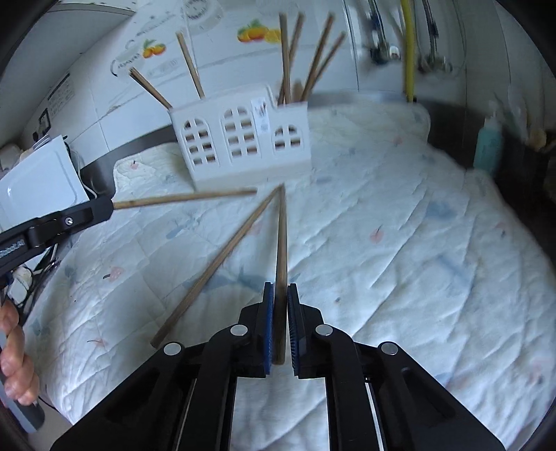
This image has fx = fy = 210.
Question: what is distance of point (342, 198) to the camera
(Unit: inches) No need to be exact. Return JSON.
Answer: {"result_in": 10}

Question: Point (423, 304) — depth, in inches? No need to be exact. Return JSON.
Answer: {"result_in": 5}

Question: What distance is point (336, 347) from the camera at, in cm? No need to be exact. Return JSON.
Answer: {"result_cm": 7}

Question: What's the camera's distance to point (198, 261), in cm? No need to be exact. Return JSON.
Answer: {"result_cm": 20}

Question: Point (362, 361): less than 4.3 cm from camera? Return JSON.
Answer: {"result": false}

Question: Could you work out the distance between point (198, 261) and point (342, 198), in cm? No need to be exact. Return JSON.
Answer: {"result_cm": 17}

